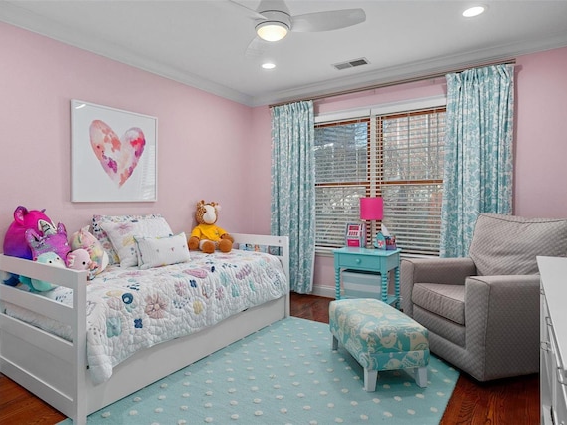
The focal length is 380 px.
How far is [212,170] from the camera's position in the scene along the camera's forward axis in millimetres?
4275

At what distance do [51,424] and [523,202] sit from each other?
3.69 m

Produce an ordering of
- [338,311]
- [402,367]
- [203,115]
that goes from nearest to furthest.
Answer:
[402,367] < [338,311] < [203,115]

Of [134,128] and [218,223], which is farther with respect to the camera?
[218,223]

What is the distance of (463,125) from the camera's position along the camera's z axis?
344cm

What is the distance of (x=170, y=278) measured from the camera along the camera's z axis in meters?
2.52

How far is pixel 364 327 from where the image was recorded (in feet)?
7.40

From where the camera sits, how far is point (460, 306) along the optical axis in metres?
2.43

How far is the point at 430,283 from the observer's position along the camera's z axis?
9.65ft

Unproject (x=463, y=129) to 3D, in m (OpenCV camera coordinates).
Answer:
(1.61, -0.75, 3.44)

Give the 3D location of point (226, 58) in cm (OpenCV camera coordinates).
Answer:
(-53, -142, 347)

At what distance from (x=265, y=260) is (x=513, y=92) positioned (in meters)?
2.58

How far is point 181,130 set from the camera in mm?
3877

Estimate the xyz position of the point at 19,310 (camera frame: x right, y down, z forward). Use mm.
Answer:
(-1628, 606, 2277)

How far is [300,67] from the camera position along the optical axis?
3723 millimetres

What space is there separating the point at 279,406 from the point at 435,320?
1.28 metres

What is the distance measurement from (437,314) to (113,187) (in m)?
2.74

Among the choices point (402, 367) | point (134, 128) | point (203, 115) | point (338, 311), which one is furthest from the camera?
point (203, 115)

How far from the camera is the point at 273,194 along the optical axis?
458cm

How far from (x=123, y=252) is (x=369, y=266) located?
7.16 ft

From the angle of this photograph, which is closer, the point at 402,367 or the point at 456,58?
the point at 402,367

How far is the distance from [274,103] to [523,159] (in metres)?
2.71

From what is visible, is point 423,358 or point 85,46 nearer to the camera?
point 423,358
